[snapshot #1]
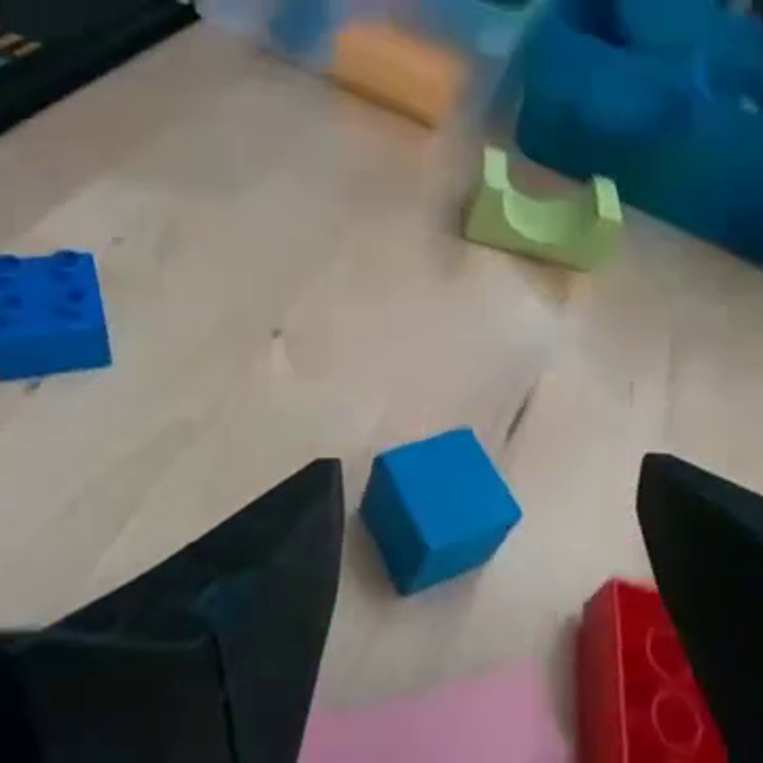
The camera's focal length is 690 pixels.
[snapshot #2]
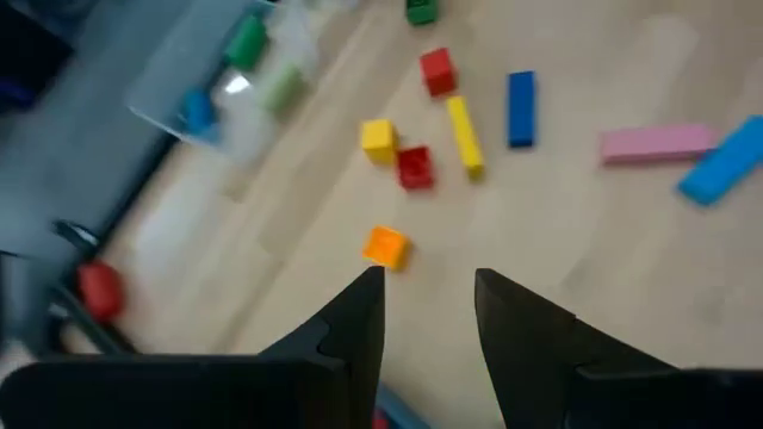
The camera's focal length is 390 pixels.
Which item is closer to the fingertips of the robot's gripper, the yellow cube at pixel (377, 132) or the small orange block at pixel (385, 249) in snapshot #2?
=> the small orange block
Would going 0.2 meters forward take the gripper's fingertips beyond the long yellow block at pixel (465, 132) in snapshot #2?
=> no
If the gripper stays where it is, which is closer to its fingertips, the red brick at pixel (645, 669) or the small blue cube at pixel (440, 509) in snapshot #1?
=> the small blue cube
